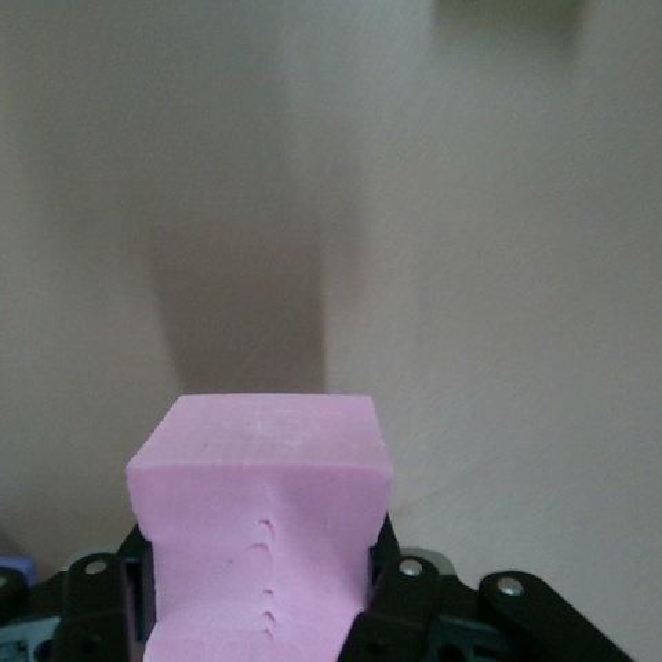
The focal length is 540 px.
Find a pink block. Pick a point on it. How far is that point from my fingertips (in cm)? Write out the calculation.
Where the fingertips would meet: pixel (268, 538), depth ≈ 16.4 cm
Pink block: pixel (259, 493), depth ≈ 11.9 cm
Ahead = object depth − fingertip depth = 11.9 − 16.4 = -4.5 cm
Right of the fingertips ≈ 0.1 cm
Down from the fingertips ≈ -2.7 cm
Distance = √(ahead² + right² + down²) = √((-4.5)² + 0.1² + (-2.7)²) = 5.2 cm
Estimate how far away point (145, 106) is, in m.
0.228
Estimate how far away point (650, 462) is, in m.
0.252
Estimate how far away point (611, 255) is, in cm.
23.3
